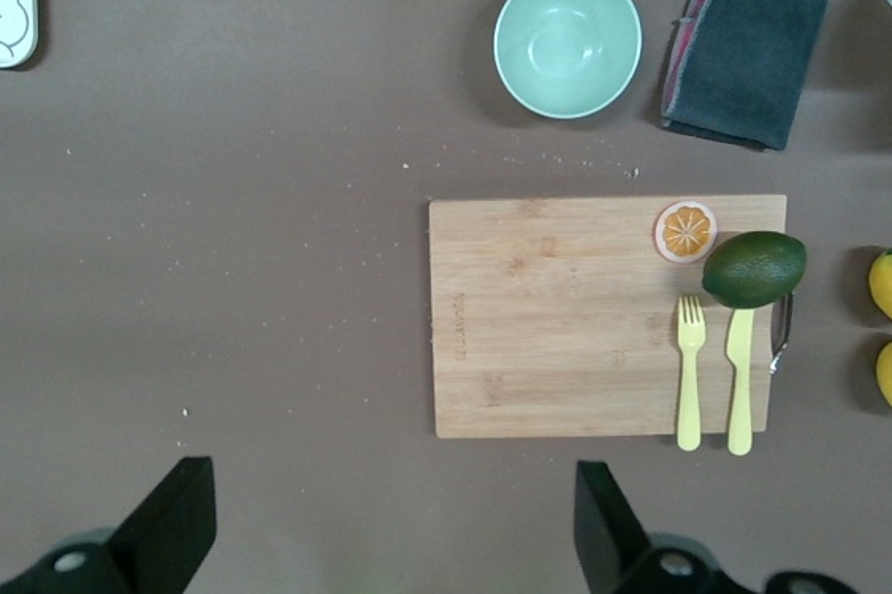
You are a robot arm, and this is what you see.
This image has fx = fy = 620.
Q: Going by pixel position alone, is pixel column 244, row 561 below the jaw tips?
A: yes
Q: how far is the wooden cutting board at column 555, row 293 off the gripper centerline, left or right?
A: 122 millimetres to the right
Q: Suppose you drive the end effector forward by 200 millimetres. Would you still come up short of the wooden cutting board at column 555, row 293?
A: yes
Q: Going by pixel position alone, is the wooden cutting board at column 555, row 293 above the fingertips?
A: yes
